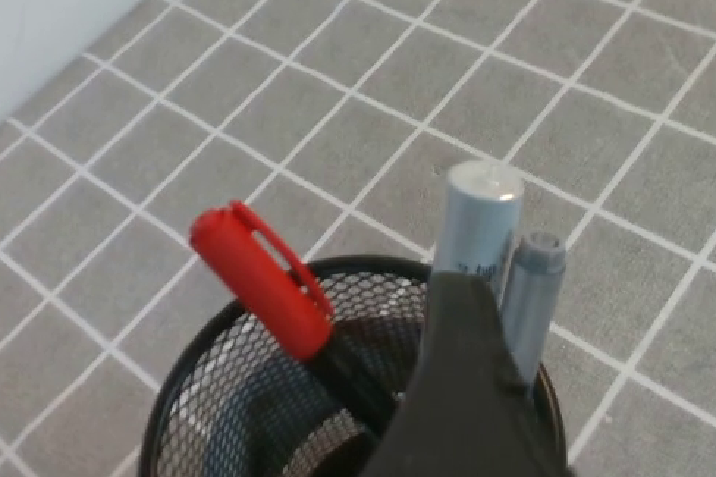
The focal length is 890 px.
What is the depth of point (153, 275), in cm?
35.1
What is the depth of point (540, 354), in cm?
17.6
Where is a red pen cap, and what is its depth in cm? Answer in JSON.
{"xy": [234, 232], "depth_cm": 19.4}
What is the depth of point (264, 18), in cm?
43.4
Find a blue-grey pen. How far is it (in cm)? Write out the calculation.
Position in the image: (484, 188)
Edge pixels: (442, 222), (513, 233)
Apparent size = √((513 − 442)² + (233 − 222)²) = 72 px
Real size ≈ 1.4 cm
Depth = focal length × real size / apparent size = 890 × 1.4 / 72 = 17.3 cm
